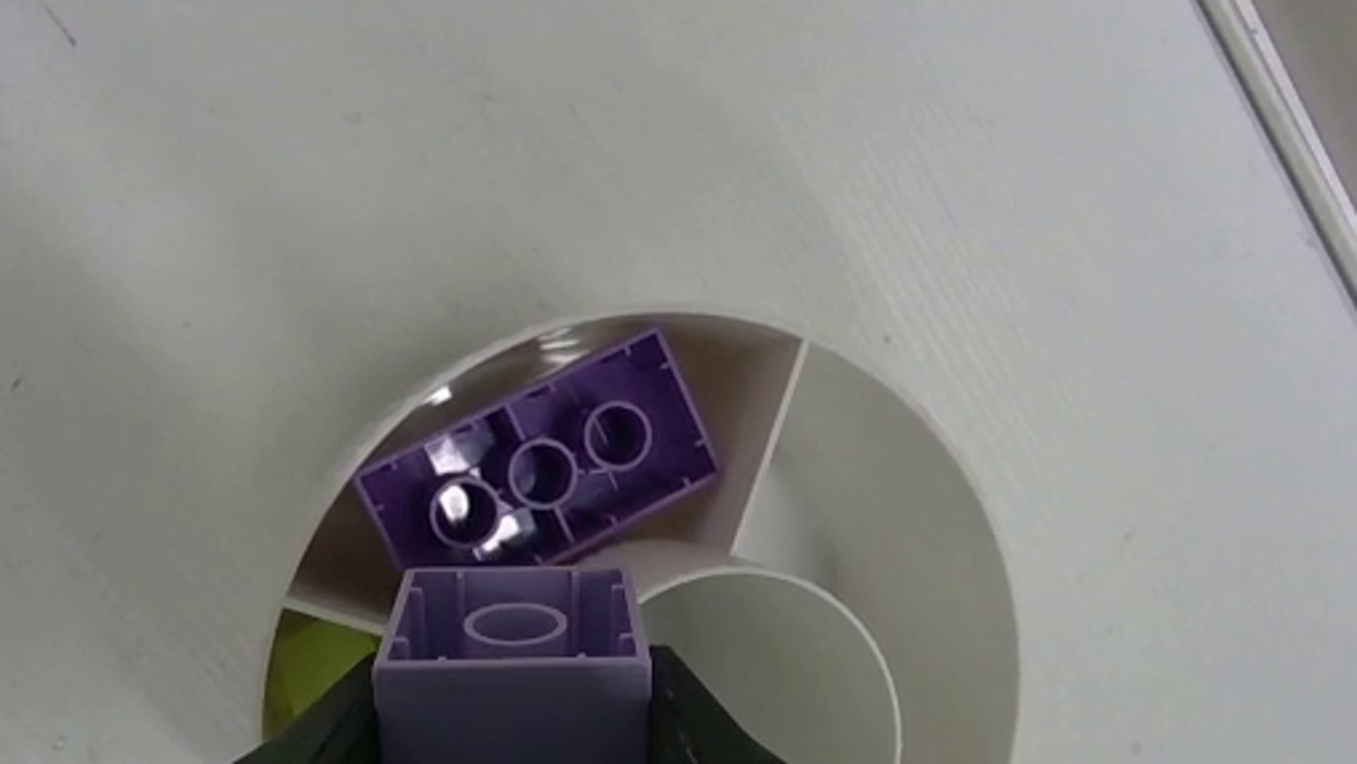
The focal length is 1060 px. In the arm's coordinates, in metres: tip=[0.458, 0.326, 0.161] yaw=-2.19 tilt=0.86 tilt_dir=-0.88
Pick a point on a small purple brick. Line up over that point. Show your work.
Small purple brick: at (508, 685)
Where the gripper would land: (523, 672)
Offset right in the picture ≈ -0.009 m
Offset up in the picture ≈ 0.004 m
Picture right, in the arm's axes = (cos(yaw), sin(yaw)) = (cos(-2.19), sin(-2.19)) = (-0.580, -0.814)
Picture up, in the arm's axes = (-sin(yaw), cos(yaw)) = (0.814, -0.580)
Move = offset right × picture right + offset up × picture up = -0.009 × (-0.580, -0.814) + 0.004 × (0.814, -0.580) = (0.008, 0.005) m
Target = tip + move = (0.458, 0.326) + (0.008, 0.005) = (0.466, 0.331) m
Length of the move = √(0.008² + 0.005²) = 0.009 m
Lined up already (within 0.02 m)? 0.009 < 0.02, so yes
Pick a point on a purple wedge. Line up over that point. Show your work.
Purple wedge: at (551, 455)
Where the gripper would land: (523, 672)
Offset right in the picture ≈ 0.017 m
Offset up in the picture ≈ 0.032 m
Picture right, in the arm's axes = (cos(yaw), sin(yaw)) = (cos(-2.19), sin(-2.19)) = (-0.580, -0.814)
Picture up, in the arm's axes = (-sin(yaw), cos(yaw)) = (0.814, -0.580)
Move = offset right × picture right + offset up × picture up = 0.017 × (-0.580, -0.814) + 0.032 × (0.814, -0.580) = (0.016, -0.032) m
Target = tip + move = (0.458, 0.326) + (0.016, -0.032) = (0.474, 0.294) m
Length of the move = √(0.016² + (-0.032)²) = 0.036 m
Lined up already (within 0.02 m)? 0.036 ≥ 0.02, so no
